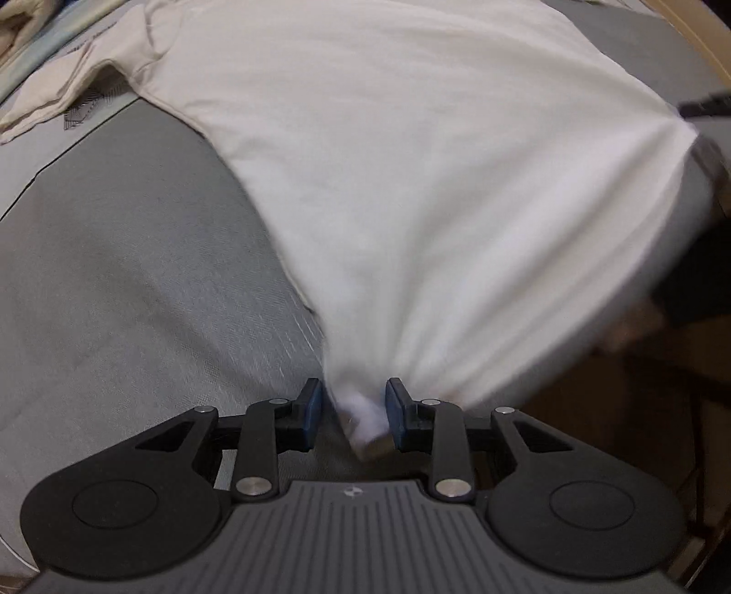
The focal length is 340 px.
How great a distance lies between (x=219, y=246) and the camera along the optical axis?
0.183m

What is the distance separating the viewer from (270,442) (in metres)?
0.077

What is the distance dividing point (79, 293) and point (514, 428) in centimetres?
26.1

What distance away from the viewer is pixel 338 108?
19.8 centimetres

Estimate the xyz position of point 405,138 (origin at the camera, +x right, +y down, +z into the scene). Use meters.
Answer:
(0.030, -0.102, 0.189)

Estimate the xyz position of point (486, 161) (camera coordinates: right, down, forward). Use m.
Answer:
(0.079, -0.087, 0.182)

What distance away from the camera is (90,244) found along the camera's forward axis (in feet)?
0.614

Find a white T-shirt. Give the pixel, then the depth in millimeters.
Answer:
(411, 182), 182 millimeters

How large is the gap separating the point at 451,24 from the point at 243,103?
0.189 metres

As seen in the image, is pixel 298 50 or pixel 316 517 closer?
pixel 316 517

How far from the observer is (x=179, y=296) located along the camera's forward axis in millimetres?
178

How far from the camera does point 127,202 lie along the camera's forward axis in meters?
0.192

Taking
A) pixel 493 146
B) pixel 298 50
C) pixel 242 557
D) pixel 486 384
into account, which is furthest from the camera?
pixel 298 50

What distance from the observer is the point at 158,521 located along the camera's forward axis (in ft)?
0.145

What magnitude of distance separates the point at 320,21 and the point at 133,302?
0.898 ft

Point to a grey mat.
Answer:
(136, 273)

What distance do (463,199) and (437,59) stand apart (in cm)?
13.0

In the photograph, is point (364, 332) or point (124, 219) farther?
point (124, 219)

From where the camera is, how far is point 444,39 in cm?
20.7
